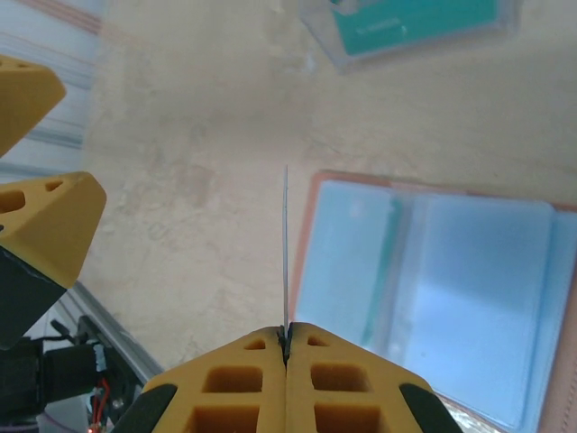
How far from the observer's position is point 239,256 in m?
0.301

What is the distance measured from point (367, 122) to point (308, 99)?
2.23 inches

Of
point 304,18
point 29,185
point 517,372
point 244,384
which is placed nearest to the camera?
point 244,384

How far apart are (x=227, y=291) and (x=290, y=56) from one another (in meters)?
0.201

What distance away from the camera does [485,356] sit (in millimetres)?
160

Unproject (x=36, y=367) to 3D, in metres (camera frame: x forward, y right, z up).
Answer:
(0.405, -0.287, -0.176)

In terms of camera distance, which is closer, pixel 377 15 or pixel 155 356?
pixel 377 15

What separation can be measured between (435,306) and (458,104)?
0.105m

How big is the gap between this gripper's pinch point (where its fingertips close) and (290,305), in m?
0.161

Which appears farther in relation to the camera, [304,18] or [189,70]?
[189,70]

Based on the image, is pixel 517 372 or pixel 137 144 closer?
pixel 517 372

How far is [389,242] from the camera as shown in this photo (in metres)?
0.197

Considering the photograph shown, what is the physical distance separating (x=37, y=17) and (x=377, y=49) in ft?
2.238

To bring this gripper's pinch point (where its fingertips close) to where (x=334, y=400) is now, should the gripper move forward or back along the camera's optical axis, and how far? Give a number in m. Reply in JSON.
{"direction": "back", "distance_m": 0.036}

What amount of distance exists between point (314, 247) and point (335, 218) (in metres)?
0.026

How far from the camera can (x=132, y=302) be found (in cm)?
43.9

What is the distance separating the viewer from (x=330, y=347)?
77 millimetres

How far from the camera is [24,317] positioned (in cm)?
12.7

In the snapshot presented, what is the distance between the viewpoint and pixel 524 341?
0.493ft

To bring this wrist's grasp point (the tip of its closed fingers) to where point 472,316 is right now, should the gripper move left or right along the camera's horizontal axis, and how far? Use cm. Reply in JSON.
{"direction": "right", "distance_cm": 8.6}

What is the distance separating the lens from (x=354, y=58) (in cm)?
23.4

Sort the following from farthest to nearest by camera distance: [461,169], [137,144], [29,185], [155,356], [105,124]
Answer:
[105,124] → [137,144] → [155,356] → [461,169] → [29,185]

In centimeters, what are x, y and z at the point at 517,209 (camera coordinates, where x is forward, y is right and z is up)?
(15.4, 10.1, 0.2)

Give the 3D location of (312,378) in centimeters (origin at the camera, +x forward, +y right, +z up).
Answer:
(6.7, 0.5, -3.1)

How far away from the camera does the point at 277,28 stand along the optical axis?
292 millimetres

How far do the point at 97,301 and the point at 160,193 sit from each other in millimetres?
237

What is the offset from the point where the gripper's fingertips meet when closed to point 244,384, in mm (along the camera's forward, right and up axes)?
(-21, -9, -1)
